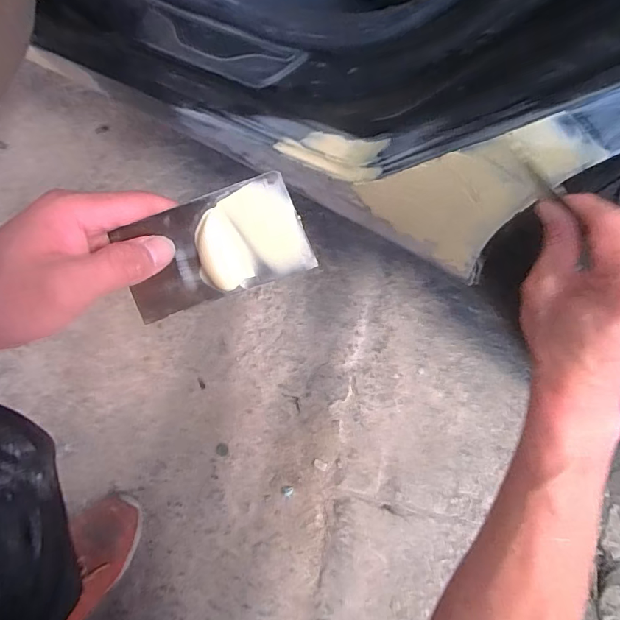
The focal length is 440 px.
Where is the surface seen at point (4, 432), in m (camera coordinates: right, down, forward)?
(-0.215, 0.086, 0.316)

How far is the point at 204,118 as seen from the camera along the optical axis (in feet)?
1.953

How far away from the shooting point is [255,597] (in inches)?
24.51

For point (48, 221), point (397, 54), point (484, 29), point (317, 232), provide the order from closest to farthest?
point (48, 221), point (484, 29), point (397, 54), point (317, 232)

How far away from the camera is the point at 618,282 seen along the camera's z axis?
24.0 cm

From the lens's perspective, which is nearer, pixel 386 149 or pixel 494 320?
pixel 386 149

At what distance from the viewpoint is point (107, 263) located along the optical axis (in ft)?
0.803

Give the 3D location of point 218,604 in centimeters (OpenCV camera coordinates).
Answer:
(-12.7, 40.9, 62.1)

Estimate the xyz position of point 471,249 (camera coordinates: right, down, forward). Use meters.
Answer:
(0.179, -0.067, 0.478)

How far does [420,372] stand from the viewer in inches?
28.63

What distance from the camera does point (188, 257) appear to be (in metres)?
0.287

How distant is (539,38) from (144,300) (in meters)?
0.346

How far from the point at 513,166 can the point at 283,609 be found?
62.8 cm

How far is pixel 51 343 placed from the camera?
2.623 ft

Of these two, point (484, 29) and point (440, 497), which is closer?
point (484, 29)

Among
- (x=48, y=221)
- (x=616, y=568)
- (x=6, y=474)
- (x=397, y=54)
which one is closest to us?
(x=48, y=221)

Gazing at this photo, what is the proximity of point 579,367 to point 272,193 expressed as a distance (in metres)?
0.218

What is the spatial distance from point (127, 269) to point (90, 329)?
2.064ft

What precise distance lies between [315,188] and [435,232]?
17.4 cm

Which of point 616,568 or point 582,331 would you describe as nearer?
point 582,331

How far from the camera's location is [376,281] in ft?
2.593

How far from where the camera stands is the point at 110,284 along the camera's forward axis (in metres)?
0.247

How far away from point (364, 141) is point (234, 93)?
19.2 centimetres
